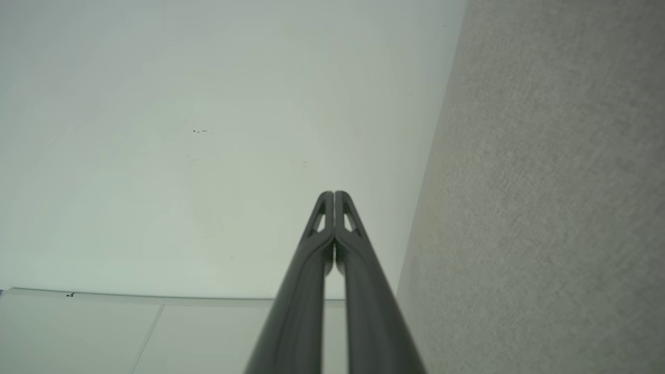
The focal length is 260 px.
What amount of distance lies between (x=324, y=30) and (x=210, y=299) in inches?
27.88

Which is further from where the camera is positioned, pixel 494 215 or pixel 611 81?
pixel 494 215

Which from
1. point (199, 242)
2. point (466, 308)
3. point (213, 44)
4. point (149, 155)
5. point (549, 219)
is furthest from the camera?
point (199, 242)

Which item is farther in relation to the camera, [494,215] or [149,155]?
[149,155]

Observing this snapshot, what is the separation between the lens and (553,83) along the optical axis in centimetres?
15.5

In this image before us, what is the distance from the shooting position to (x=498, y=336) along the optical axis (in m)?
0.207

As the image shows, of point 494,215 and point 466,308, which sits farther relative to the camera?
point 466,308

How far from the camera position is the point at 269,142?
477 millimetres

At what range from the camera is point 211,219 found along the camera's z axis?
1.815 ft

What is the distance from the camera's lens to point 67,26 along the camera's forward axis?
397 millimetres

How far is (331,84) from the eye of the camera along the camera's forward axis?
431mm

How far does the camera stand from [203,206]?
541mm

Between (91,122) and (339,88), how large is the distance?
0.478 m

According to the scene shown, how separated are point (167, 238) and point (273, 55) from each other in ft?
1.571

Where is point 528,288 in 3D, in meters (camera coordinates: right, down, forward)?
(0.142, 0.075, 0.177)

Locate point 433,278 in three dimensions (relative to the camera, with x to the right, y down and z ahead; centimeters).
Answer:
(14.1, 13.1, 34.7)

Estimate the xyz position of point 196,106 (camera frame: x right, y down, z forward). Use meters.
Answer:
(-0.242, -0.139, 0.450)

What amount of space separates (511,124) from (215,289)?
73.2cm

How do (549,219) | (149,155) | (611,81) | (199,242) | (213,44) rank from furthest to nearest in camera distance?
(199,242) → (149,155) → (213,44) → (549,219) → (611,81)

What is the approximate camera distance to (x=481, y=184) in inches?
9.14

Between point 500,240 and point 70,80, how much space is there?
0.698 m

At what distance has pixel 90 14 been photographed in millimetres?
389

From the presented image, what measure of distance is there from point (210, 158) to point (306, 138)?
195 mm
